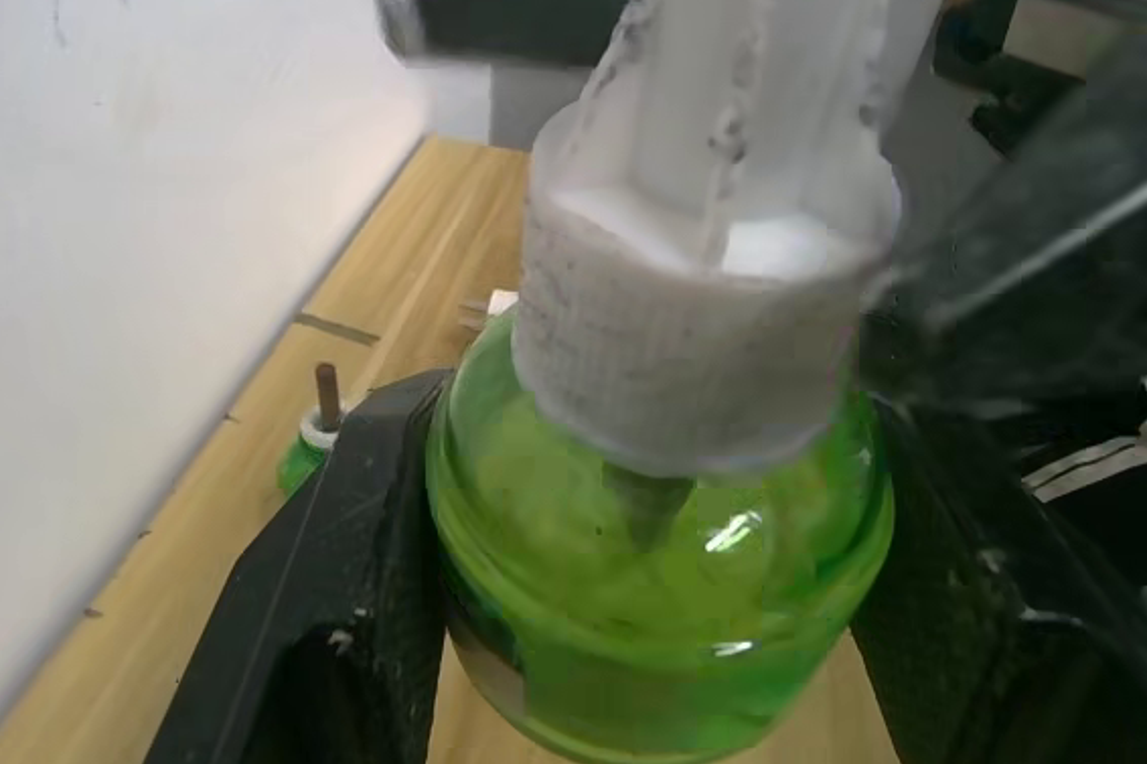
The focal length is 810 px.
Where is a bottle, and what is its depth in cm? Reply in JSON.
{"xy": [659, 550], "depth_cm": 6.0}
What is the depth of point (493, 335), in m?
0.072
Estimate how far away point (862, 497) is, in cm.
6.5
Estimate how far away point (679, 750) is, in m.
0.076
